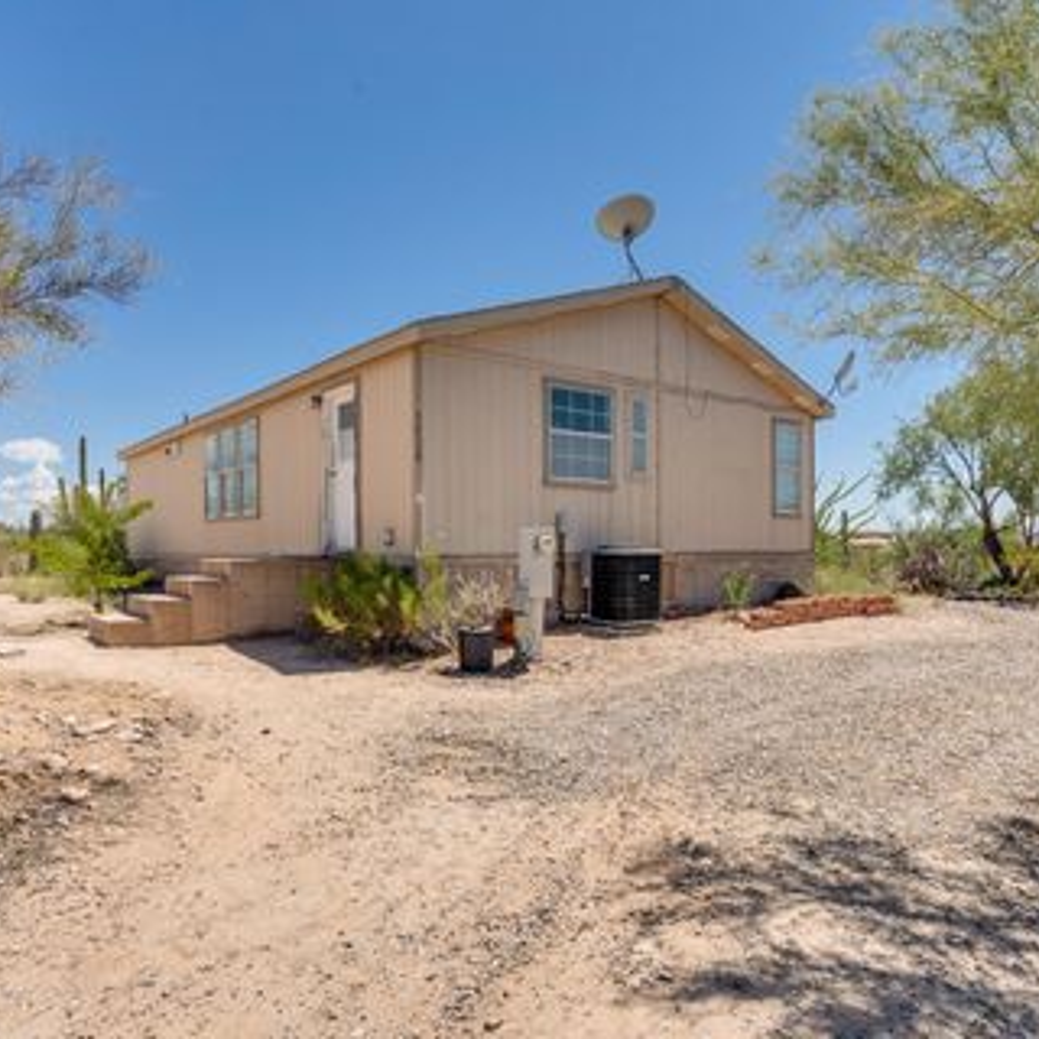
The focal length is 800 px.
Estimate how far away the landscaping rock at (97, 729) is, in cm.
516.6
